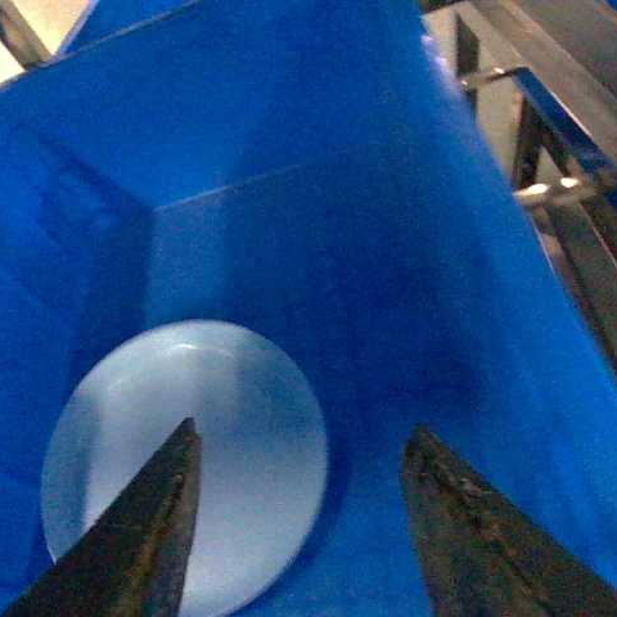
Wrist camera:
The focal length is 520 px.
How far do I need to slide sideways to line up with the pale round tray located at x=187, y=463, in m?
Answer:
0.020 metres to the left.
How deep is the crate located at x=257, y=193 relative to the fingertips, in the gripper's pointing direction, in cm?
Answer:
39.8 centimetres.
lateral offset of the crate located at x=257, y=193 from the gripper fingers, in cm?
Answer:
1.1 centimetres to the left.
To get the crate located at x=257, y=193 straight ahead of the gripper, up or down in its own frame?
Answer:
Down.
